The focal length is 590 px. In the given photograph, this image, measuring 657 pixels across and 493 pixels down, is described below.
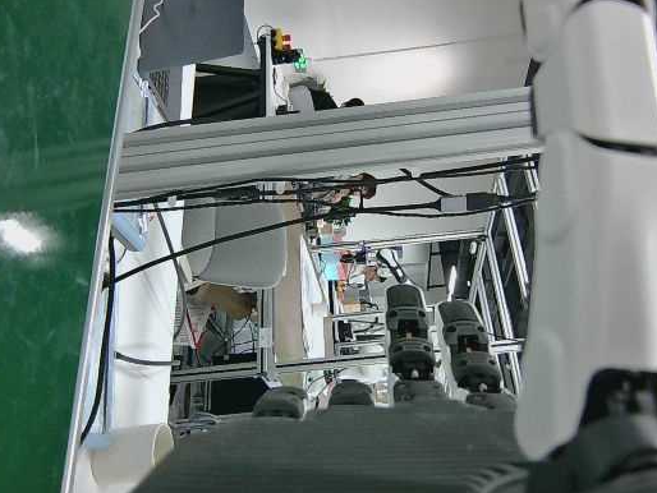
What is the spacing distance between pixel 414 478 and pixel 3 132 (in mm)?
265

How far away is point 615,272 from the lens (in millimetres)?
92

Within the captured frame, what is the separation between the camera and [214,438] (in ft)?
0.385

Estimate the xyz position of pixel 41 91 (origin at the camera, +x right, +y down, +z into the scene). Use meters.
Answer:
(-0.153, -0.083, 0.324)

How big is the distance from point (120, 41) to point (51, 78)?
0.124 m

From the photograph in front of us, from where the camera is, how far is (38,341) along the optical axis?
295 mm

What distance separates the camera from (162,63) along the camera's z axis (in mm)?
1204

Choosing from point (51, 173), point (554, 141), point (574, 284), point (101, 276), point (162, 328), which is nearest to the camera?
point (574, 284)

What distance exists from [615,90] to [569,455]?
74 mm

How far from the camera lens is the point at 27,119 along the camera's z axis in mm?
306

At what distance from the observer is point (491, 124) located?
523 millimetres

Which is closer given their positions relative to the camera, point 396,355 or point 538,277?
point 538,277

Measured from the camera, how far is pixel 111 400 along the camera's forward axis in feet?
2.946

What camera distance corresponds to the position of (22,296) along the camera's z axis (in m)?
0.286

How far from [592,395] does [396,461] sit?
36 mm

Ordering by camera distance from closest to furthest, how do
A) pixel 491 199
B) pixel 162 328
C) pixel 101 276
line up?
pixel 101 276 < pixel 491 199 < pixel 162 328

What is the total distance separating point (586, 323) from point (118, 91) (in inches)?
15.95

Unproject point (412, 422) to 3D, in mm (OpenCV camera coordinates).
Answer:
(17, 36, 120)

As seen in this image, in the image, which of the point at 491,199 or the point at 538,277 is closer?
the point at 538,277

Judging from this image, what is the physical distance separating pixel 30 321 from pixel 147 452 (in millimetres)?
651

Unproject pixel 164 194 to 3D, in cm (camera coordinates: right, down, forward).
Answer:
(-15.9, -5.0, 58.2)

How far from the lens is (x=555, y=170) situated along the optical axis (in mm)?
105

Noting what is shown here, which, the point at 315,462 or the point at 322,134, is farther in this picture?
the point at 322,134
